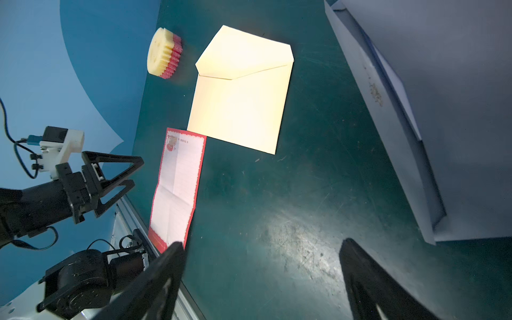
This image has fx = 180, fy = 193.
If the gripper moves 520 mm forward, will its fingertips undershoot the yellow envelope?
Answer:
no
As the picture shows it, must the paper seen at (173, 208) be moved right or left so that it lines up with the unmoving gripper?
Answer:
right
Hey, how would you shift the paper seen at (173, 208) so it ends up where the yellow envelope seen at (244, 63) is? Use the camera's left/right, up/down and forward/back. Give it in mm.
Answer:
right 152 mm, up 229 mm and back 103 mm
